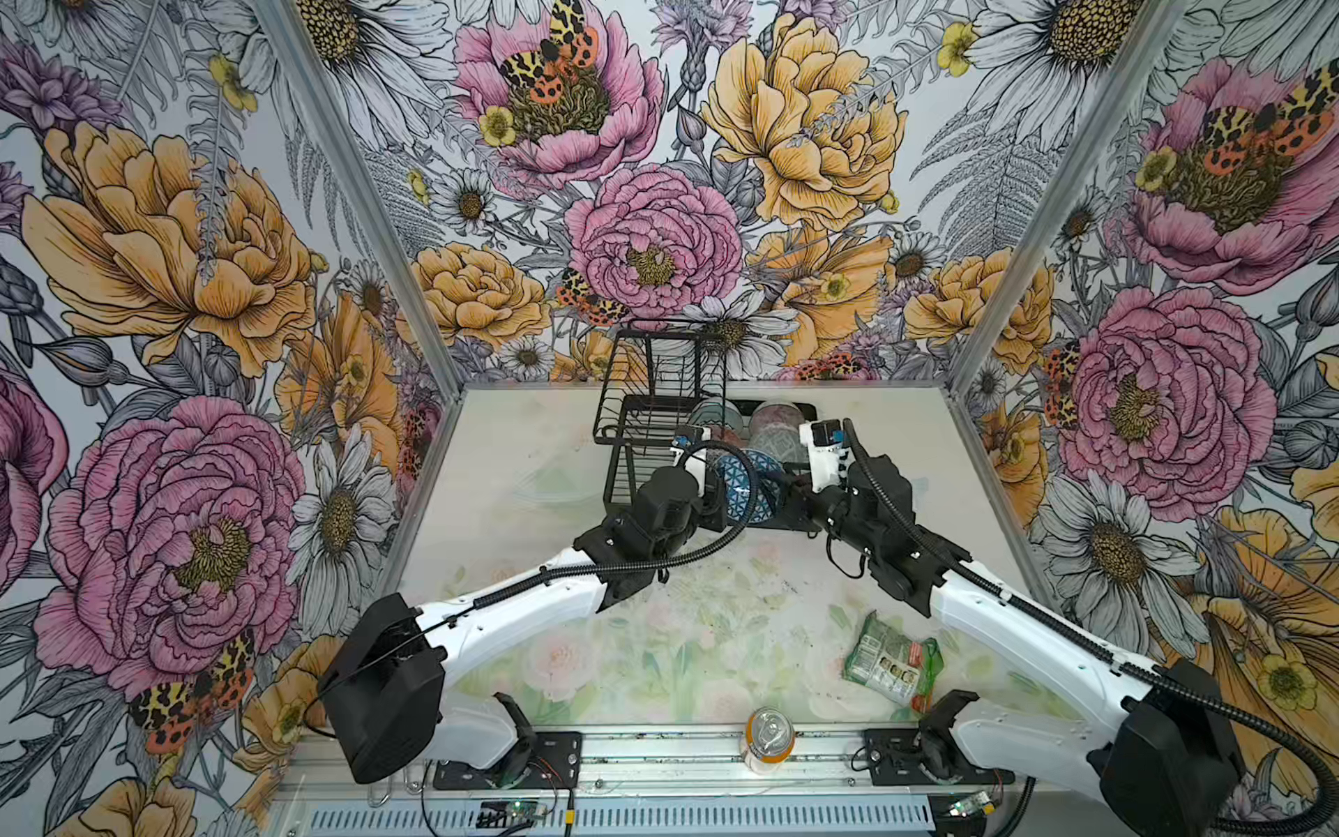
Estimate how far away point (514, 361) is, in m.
1.229
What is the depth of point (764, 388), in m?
1.293
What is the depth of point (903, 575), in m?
0.583
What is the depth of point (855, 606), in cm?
90.5
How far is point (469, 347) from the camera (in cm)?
119.8
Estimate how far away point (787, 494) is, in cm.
70.5
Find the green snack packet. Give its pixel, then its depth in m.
(902, 669), 0.805 m
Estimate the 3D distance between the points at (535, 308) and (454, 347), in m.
0.231
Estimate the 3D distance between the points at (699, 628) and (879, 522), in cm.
40.5
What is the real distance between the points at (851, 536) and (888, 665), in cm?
29.4
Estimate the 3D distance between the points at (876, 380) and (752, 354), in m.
0.323
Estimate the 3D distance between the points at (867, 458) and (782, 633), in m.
0.391
